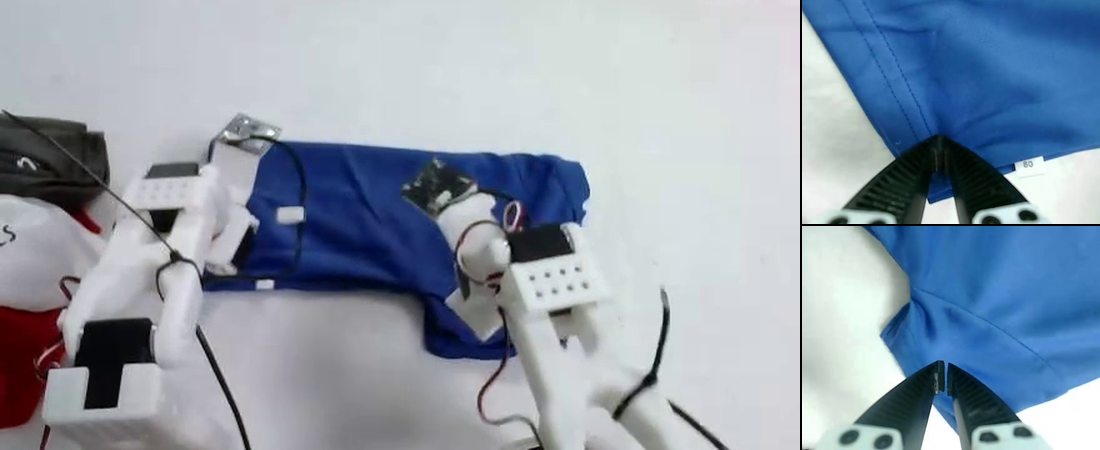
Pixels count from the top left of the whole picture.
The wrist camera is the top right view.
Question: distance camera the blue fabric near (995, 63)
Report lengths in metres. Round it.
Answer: It's roughly 0.12 m from the lens.

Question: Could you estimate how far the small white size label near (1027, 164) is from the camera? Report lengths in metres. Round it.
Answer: Around 0.13 m.

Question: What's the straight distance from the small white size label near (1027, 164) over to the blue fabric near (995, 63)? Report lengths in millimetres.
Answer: Around 60 mm.

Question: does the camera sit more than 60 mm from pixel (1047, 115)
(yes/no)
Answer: yes

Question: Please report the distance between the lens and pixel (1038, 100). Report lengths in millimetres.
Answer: About 123 mm.

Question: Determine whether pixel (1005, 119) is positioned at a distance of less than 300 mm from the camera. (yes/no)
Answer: yes

